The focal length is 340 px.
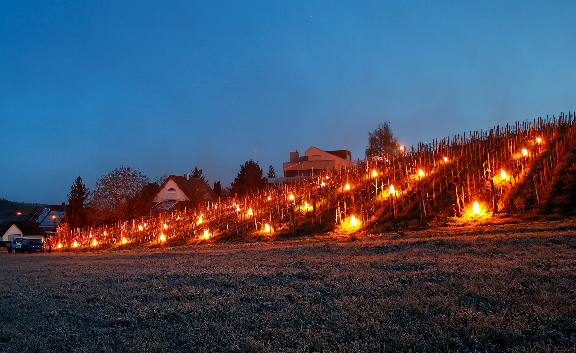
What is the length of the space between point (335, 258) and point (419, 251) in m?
1.86

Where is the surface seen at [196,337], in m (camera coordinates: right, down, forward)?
(-0.85, 1.49, 3.20)

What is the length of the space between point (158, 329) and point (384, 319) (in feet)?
7.44

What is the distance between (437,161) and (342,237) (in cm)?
989

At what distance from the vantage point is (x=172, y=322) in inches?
147

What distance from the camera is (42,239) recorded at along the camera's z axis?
111ft

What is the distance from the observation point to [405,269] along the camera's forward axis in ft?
18.7

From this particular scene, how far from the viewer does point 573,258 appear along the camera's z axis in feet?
17.2

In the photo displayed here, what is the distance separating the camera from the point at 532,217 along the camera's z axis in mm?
11688

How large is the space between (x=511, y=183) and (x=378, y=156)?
1840 centimetres

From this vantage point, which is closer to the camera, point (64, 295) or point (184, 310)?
point (184, 310)

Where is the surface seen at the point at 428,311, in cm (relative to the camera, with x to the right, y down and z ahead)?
(142, 135, 347)

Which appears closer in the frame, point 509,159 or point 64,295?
point 64,295

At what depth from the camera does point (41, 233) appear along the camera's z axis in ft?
167

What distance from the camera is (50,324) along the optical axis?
12.9ft

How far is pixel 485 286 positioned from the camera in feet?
13.4

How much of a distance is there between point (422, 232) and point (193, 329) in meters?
10.4

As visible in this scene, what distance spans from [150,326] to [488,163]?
14.9 meters

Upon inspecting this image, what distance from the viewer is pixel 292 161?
171 feet

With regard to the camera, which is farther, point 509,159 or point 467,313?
point 509,159

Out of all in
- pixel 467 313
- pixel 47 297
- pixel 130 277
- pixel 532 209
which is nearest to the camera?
pixel 467 313

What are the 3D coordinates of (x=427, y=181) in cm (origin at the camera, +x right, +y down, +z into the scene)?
(703, 26, 1742)

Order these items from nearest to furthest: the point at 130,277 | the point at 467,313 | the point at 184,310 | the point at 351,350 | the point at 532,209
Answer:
the point at 351,350
the point at 467,313
the point at 184,310
the point at 130,277
the point at 532,209
